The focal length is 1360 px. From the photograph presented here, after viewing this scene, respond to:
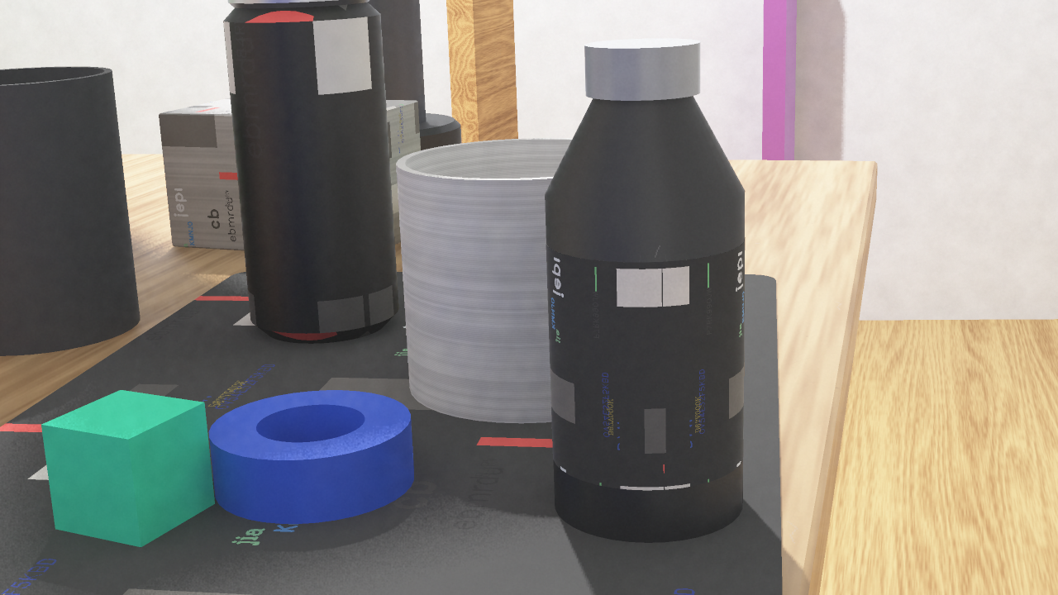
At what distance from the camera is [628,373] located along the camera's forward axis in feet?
1.143

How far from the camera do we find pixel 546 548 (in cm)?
35.9

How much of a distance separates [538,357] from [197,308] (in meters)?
0.222

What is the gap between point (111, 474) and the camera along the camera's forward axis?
36.6cm

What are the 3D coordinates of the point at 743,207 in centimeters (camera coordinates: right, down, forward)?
(5.6, -2.3, 35.5)

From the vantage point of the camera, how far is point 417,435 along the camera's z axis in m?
0.443

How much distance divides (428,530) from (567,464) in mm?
42

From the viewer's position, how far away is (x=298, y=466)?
37.5 cm

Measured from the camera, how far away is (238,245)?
0.723 metres

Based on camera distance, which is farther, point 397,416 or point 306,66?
point 306,66

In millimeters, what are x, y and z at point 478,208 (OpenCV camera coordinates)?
(-16, -28, 435)

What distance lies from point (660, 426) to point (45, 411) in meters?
0.241

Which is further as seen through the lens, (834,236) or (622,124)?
(834,236)

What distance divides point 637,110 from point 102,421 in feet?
0.554

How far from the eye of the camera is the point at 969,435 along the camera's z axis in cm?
254.1

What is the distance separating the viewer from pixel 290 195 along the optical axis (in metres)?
0.527

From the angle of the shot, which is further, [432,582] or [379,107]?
[379,107]
